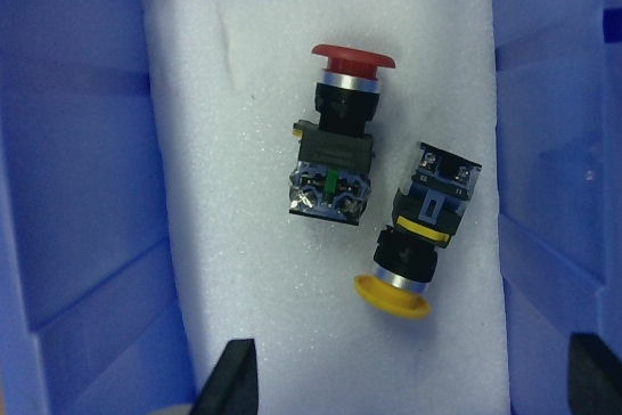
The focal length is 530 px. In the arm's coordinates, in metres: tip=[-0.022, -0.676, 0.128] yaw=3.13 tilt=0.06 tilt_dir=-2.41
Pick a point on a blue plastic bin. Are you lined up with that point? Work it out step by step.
Blue plastic bin: pixel (79, 171)
Going straight down, the gripper lands at: (387, 274)
Error right in the image ~ -0.118 m
Error up in the image ~ 0.054 m
Image right, in the arm's axes = (cos(yaw), sin(yaw)) = (cos(3.13), sin(3.13)) = (-1.000, 0.012)
Image up, in the arm's axes = (-sin(yaw), cos(yaw)) = (-0.012, -1.000)
Move = error right * image right + error up * image up = -0.118 * (-1.000, 0.012) + 0.054 * (-0.012, -1.000) = (0.117, -0.055) m
New position = tip + move = (-0.022, -0.676) + (0.117, -0.055) = (0.095, -0.731) m
Distance to move = sqrt(0.117**2 + (-0.055)**2) = 0.129 m
Lined up (within 0.02 m)? 0.129 >= 0.02, so no
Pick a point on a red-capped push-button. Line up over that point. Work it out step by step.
Red-capped push-button: pixel (336, 143)
Going straight down, the gripper lands at: (387, 274)
Error right in the image ~ -0.023 m
Error up in the image ~ 0.061 m
Image right, in the arm's axes = (cos(yaw), sin(yaw)) = (cos(3.13), sin(3.13)) = (-1.000, 0.012)
Image up, in the arm's axes = (-sin(yaw), cos(yaw)) = (-0.012, -1.000)
Move = error right * image right + error up * image up = -0.023 * (-1.000, 0.012) + 0.061 * (-0.012, -1.000) = (0.022, -0.061) m
New position = tip + move = (-0.022, -0.676) + (0.022, -0.061) = (0.000, -0.737) m
Distance to move = sqrt(0.022**2 + (-0.061)**2) = 0.065 m
Lined up before moving (within 0.02 m)? 0.065 >= 0.02, so no
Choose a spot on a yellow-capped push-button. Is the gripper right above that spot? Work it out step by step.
Yellow-capped push-button: pixel (418, 229)
Going straight down, the gripper lands at: (387, 274)
Error right in the image ~ 0.014 m
Error up in the image ~ 0.021 m
Image right, in the arm's axes = (cos(yaw), sin(yaw)) = (cos(3.13), sin(3.13)) = (-1.000, 0.012)
Image up, in the arm's axes = (-sin(yaw), cos(yaw)) = (-0.012, -1.000)
Move = error right * image right + error up * image up = 0.014 * (-1.000, 0.012) + 0.021 * (-0.012, -1.000) = (-0.014, -0.021) m
New position = tip + move = (-0.022, -0.676) + (-0.014, -0.021) = (-0.036, -0.697) m
Distance to move = sqrt((-0.014)**2 + (-0.021)**2) = 0.025 m
Lined up (within 0.02 m)? 0.025 >= 0.02, so no
